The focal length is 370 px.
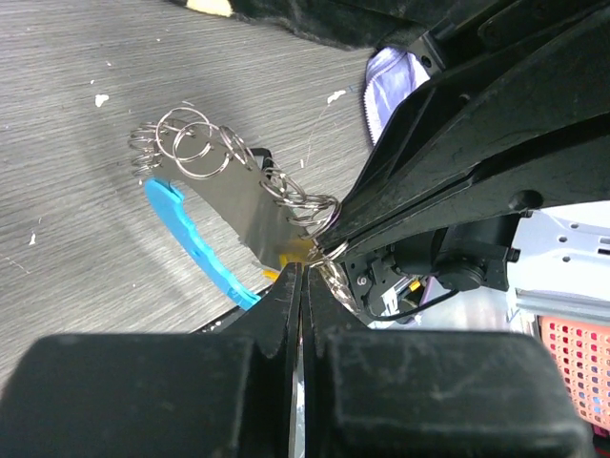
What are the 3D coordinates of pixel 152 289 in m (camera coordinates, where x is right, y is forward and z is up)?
(-0.118, 0.289, -0.046)

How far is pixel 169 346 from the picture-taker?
3.4 centimetres

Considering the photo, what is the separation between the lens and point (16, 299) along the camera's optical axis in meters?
0.236

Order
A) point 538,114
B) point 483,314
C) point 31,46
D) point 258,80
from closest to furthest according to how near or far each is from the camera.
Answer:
1. point 538,114
2. point 31,46
3. point 258,80
4. point 483,314

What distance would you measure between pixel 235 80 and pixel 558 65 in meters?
0.286

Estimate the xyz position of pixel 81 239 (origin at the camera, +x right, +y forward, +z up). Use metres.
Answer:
(-0.156, 0.258, -0.007)

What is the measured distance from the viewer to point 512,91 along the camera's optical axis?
100 mm

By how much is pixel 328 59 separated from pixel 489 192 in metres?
0.329

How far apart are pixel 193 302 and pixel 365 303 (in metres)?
0.200

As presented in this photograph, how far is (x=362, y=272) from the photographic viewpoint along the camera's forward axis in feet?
1.396

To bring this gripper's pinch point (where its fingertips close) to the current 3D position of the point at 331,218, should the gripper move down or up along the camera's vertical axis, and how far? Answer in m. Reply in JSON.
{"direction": "up", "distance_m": 0.022}

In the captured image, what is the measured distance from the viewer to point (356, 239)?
6.01 inches

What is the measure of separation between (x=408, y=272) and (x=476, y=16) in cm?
33.8

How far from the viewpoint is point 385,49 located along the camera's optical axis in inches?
17.16

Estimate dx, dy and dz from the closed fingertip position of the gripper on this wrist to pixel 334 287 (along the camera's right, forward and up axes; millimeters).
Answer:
(15, 20, -9)

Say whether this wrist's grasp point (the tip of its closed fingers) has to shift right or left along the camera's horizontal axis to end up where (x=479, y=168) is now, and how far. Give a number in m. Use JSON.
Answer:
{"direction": "right", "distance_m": 0.060}

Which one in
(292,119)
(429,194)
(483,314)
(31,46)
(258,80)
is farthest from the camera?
(483,314)

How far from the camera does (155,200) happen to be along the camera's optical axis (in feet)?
0.690

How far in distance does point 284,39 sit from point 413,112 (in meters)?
0.250

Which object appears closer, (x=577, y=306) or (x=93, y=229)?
(x=93, y=229)

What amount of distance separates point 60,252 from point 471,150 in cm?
25.9

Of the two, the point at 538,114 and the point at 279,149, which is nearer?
the point at 538,114

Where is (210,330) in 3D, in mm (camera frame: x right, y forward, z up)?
(-81, 319, -85)

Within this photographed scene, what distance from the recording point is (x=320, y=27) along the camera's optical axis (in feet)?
1.248

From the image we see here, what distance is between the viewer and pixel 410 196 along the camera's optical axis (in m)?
0.134

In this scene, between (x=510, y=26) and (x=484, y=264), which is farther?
(x=484, y=264)

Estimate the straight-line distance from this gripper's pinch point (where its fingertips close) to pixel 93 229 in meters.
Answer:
0.187
